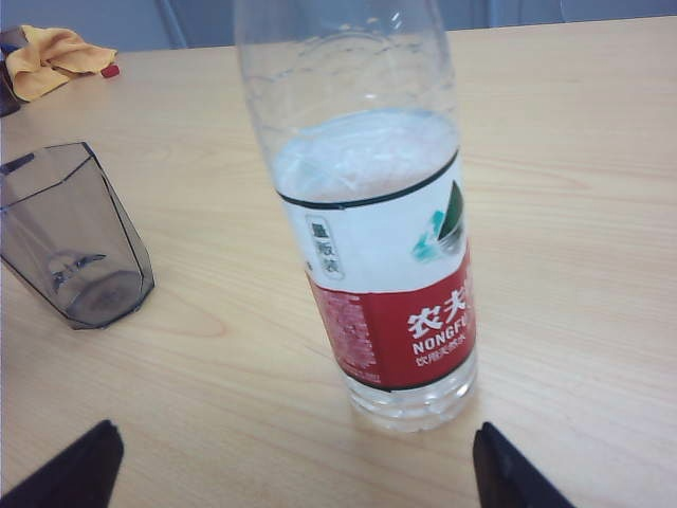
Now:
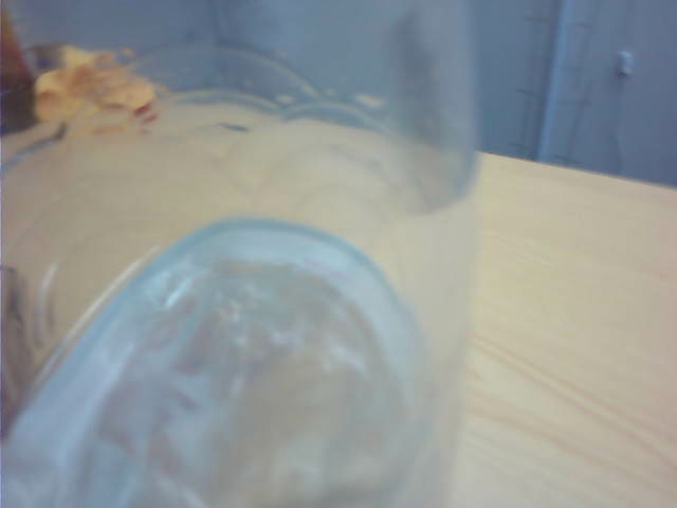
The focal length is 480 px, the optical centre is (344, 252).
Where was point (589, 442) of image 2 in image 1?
[517, 187]
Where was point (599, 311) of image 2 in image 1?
[523, 114]
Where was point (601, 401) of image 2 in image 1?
[525, 164]
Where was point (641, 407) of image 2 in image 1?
[554, 160]
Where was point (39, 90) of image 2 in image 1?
[13, 72]
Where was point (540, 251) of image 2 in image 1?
[476, 87]
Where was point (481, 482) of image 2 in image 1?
hidden
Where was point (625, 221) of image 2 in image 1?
[544, 51]
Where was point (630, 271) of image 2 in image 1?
[548, 83]
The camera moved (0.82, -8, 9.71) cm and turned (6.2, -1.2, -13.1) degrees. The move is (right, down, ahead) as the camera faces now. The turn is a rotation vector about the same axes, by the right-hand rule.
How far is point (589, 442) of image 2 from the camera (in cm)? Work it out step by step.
In image 1: (517, 187)
Lens distortion: small
Corrected for the turn = (517, 187) rotated by (-6.2, 1.2, 13.1) degrees = (532, 281)
Disparity in y = 281 - 442 = -161 px
Pixels from centre = 281 - 252 = 29 px
Depth = (focal length * move down - pixels from centre * move ahead) / disparity = (480 * (-8) - 29 * 9.71) / (-161) = (-3840 - 281.59) / (-161) = -4121.59 / (-161) = 25.6 cm
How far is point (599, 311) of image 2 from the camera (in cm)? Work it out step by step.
In image 1: (523, 114)
Lens distortion: small
Corrected for the turn = (523, 114) rotated by (-6.2, 1.2, 13.1) degrees = (551, 212)
Disparity in y = 212 - 311 = -99 px
Pixels from centre = 212 - 252 = -40 px
Depth = (focal length * move down - pixels from centre * move ahead) / disparity = (480 * (-8) - (-40) * 9.71) / (-99) = (-3840 - (-388.4)) / (-99) = -3451.6 / (-99) = 34.9 cm
